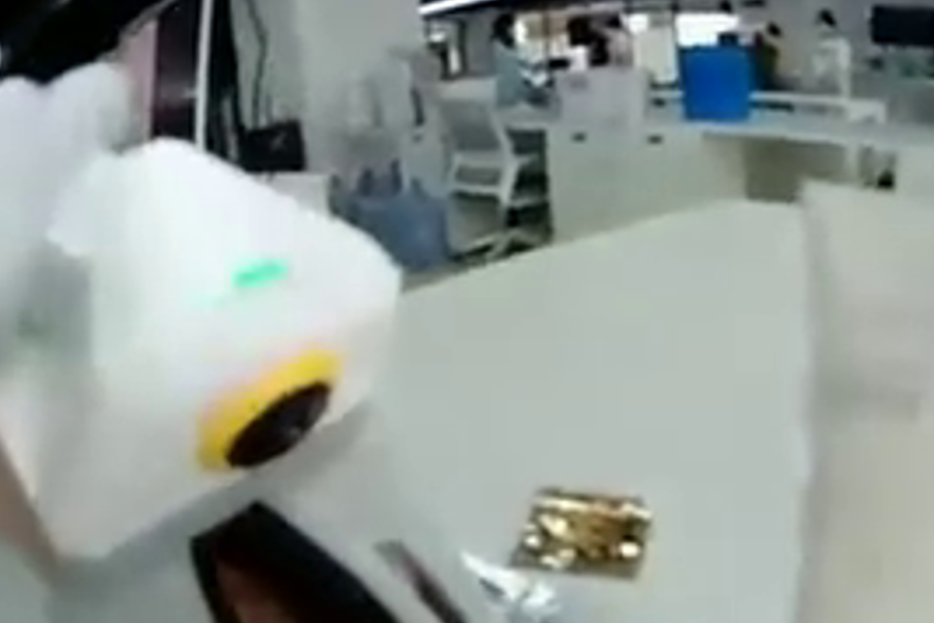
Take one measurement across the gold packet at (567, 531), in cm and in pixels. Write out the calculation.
Real size ≈ 6.3 cm
Edges: (523, 526), (645, 542)
Size in pixels = √((645 − 523)² + (542 − 526)²) = 123 px
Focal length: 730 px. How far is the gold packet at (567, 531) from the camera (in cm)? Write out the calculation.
Distance from the camera = focal length × real size ÷ size in pixels = 730 × 6.3 ÷ 123 = 37.4 cm
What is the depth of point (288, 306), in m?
0.101
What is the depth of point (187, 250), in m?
0.095
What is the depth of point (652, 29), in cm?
494.4
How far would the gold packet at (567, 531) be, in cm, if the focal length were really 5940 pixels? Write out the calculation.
Distance from the camera = focal length × real size ÷ size in pixels = 5940 × 6.3 ÷ 123 = 304.2 cm
